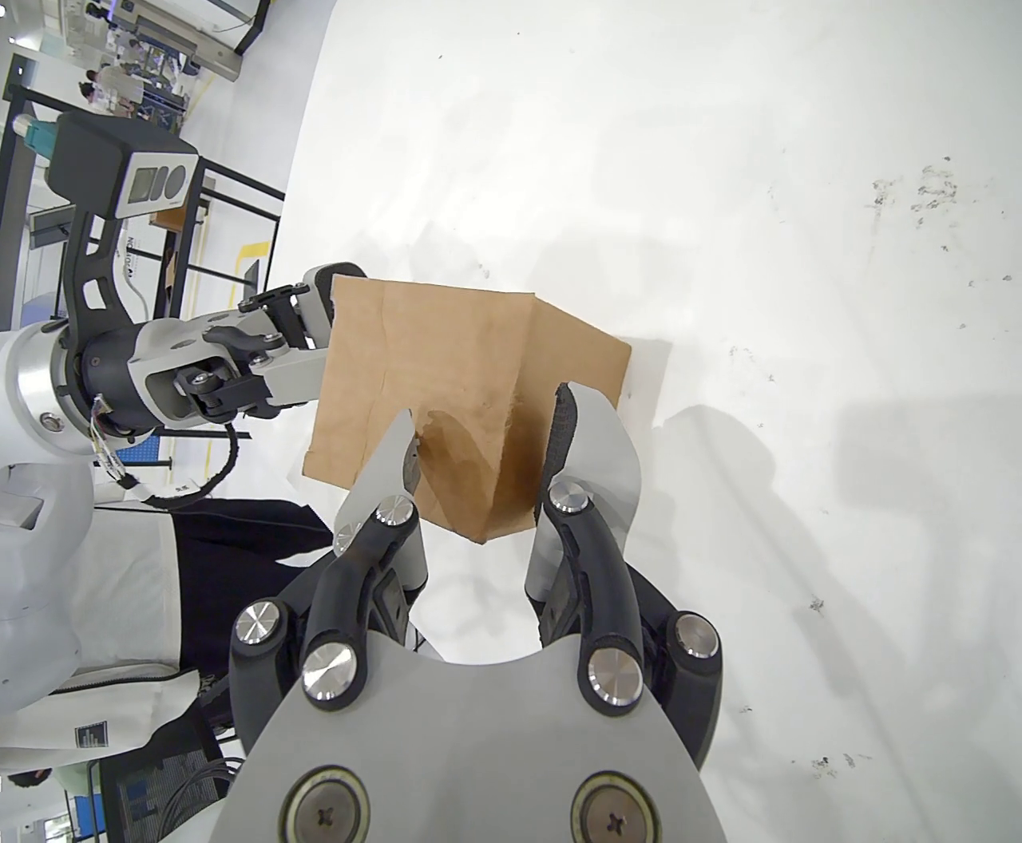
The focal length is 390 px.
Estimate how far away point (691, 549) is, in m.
0.15
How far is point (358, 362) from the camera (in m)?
0.14
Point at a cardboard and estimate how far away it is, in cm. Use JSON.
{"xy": [477, 364], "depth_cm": 11.4}
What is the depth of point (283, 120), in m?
2.06
